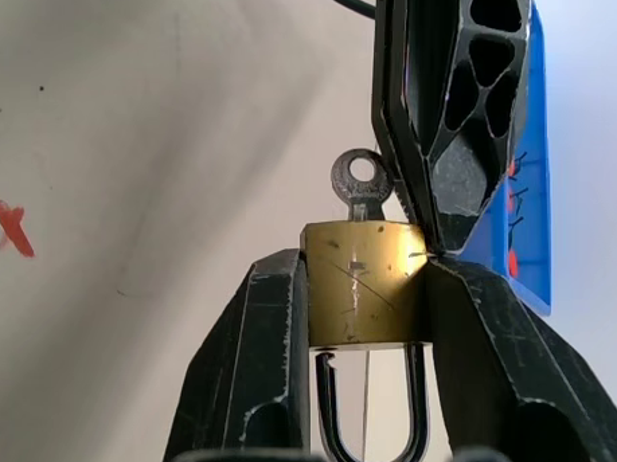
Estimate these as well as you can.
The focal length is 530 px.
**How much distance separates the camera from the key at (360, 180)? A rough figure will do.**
0.12 m

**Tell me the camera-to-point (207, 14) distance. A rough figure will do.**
0.23 m

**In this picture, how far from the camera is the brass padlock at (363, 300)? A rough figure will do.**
0.10 m

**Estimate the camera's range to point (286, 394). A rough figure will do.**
0.06 m

